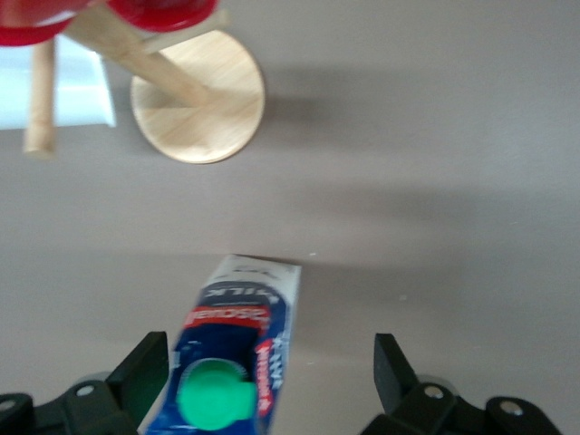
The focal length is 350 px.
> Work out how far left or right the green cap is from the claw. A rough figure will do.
The side offset from the fingertips to the green cap works out to 3 cm left.
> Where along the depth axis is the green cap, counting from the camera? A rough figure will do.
The green cap lies at roughly 17 cm from the camera.
